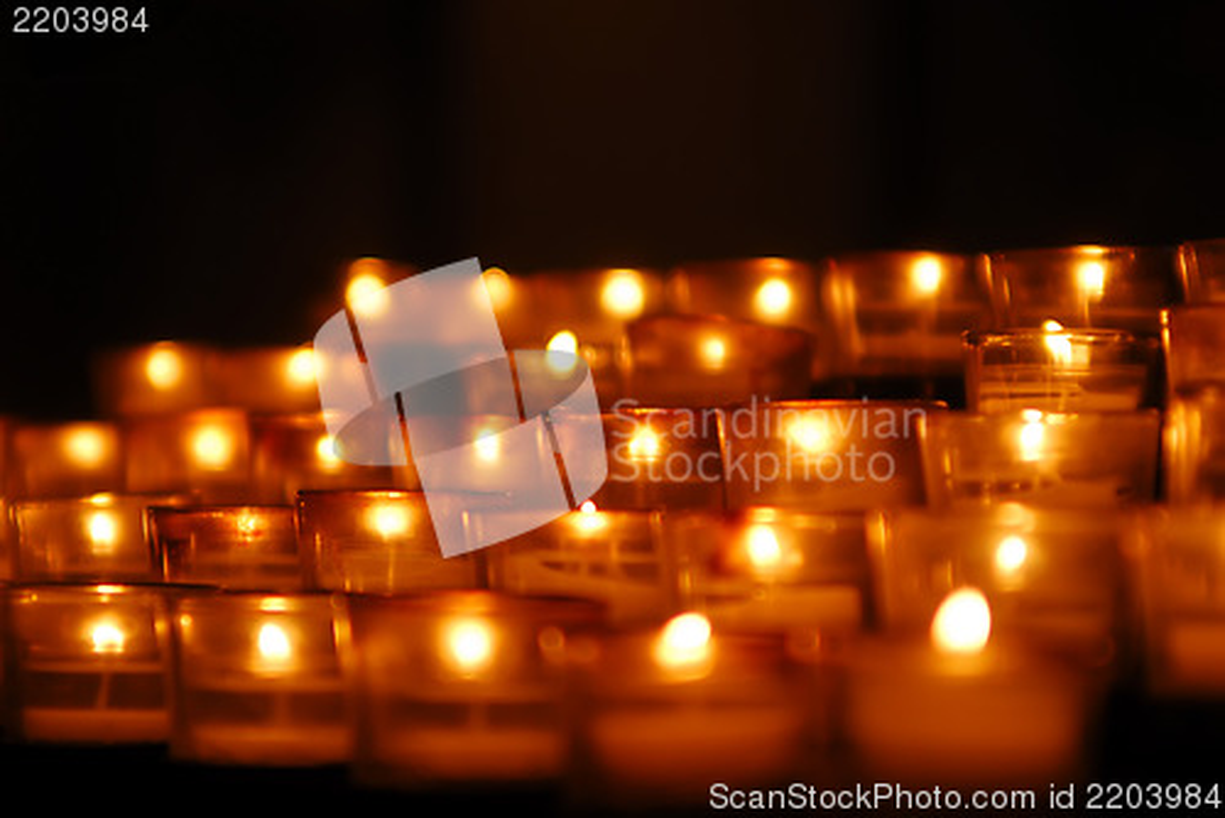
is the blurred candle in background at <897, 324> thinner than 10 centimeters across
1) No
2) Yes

2) Yes

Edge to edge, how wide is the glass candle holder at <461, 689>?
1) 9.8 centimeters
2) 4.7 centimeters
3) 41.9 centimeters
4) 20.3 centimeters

2) 4.7 centimeters

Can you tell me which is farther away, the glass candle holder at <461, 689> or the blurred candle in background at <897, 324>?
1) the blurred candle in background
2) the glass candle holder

1) the blurred candle in background

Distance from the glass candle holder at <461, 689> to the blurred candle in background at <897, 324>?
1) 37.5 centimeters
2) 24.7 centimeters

2) 24.7 centimeters

